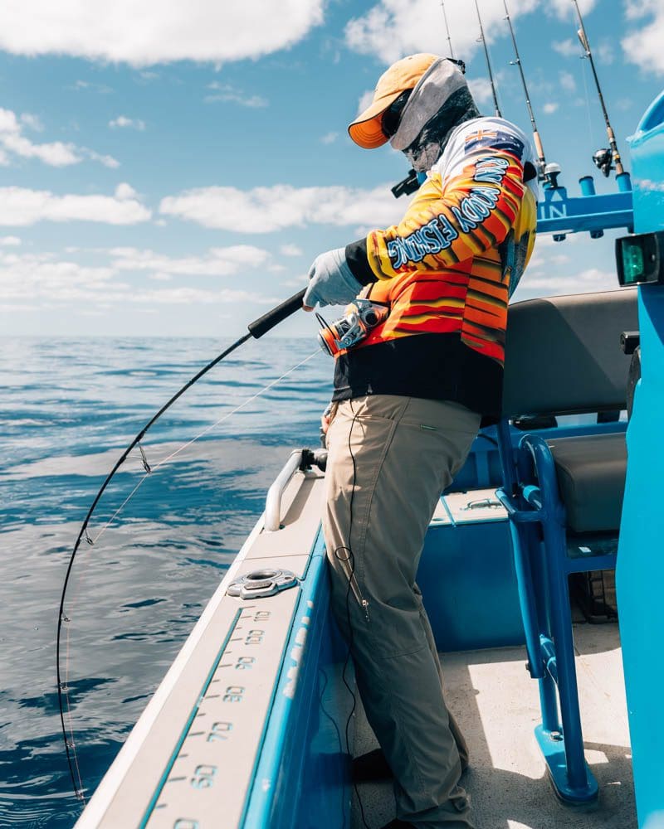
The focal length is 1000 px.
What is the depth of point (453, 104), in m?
2.16
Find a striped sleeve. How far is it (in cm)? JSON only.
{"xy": [452, 217], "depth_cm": 196.7}
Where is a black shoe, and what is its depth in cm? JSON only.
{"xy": [377, 767], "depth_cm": 242.2}
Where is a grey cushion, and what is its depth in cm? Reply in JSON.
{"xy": [568, 353], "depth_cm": 247.0}
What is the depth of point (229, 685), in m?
1.79
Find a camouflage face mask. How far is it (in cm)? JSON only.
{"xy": [433, 114], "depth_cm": 216.6}
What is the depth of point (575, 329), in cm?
247.5
